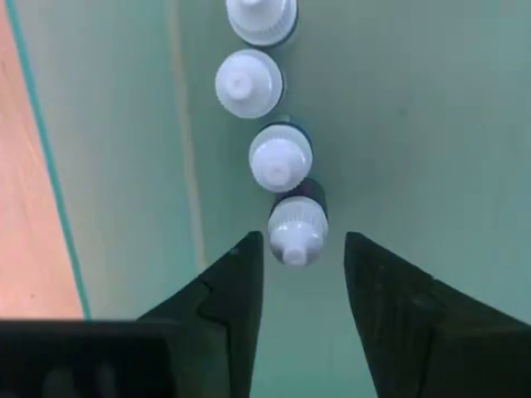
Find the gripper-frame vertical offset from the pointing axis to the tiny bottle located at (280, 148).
I'd say 1.4 inches up.
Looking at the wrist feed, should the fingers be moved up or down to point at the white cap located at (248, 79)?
Head up to aim at the white cap located at (248, 79).
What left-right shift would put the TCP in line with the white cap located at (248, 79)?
Should be 0.6 inches left.
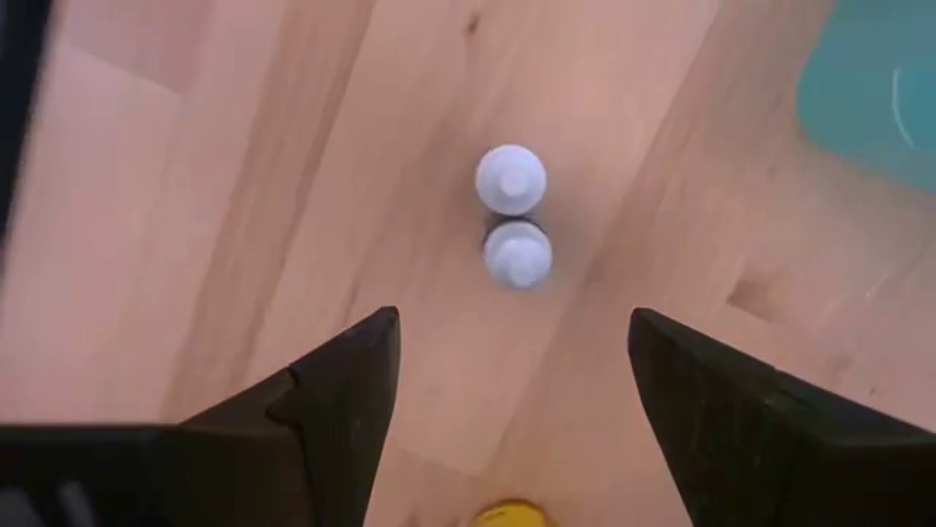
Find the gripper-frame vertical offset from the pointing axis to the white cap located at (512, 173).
I'd say 1.4 inches up.
